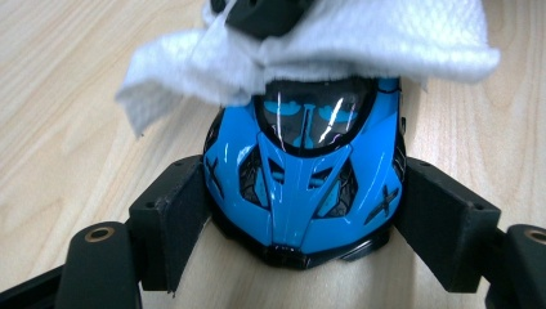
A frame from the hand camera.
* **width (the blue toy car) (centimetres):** 5.9
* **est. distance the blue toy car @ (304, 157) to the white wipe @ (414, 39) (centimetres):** 4.6
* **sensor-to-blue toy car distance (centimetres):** 8.3
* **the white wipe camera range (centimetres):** 8.0
